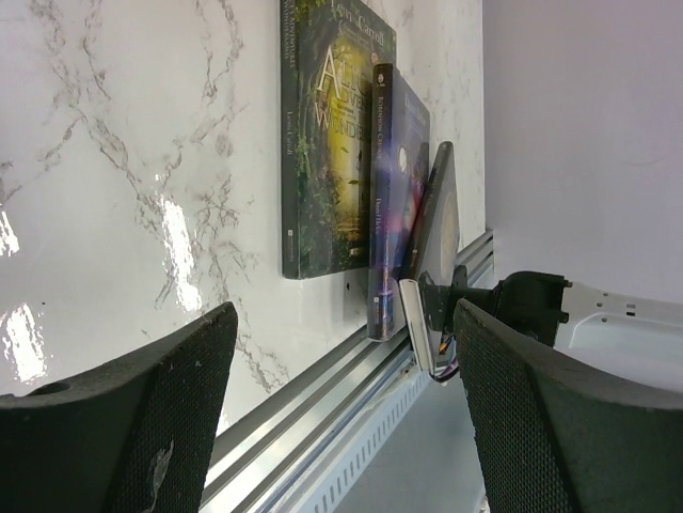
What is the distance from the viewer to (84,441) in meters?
0.064

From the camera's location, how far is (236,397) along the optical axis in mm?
261

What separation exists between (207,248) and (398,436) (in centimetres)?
34.3

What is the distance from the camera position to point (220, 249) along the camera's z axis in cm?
24.4

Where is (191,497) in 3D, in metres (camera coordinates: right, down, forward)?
(-0.040, 0.061, 0.106)

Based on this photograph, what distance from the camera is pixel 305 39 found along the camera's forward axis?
27.5cm

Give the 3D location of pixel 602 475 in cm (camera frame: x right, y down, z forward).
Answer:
(3.8, 3.2, 6.2)

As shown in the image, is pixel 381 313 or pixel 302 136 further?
pixel 381 313

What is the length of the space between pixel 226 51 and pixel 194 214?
9.7cm

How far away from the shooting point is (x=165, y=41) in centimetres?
20.7

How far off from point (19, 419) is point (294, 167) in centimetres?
24.0

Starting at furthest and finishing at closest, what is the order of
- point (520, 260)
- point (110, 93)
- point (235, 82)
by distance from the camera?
1. point (520, 260)
2. point (235, 82)
3. point (110, 93)

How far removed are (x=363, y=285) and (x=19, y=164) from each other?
10.91 inches

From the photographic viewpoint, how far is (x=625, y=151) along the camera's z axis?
0.659m

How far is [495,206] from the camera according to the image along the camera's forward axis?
786 mm

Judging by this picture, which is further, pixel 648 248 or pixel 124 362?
pixel 648 248

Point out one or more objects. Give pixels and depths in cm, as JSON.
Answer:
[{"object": "galaxy book", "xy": [388, 203], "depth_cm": 32.8}, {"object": "green book", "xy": [331, 139], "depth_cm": 30.5}]

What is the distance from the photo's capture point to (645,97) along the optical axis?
0.627 metres
